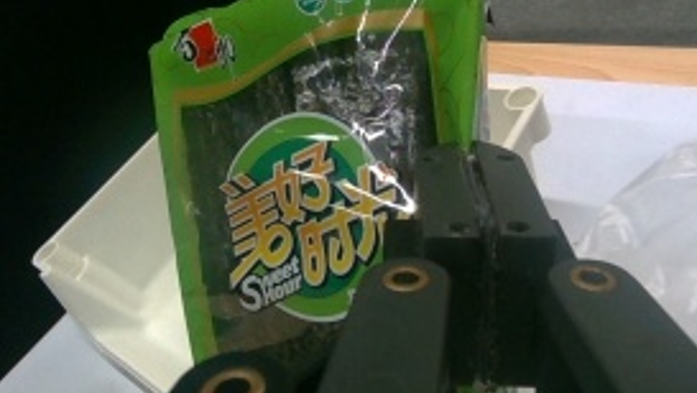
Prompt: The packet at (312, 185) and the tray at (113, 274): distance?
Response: approx. 13.4 in

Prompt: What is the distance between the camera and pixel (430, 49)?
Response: approx. 4.5 in

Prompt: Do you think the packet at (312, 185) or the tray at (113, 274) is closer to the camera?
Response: the packet

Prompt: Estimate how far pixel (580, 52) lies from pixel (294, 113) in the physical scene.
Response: approx. 14.1 in

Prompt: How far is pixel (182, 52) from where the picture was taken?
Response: approx. 6.0 in

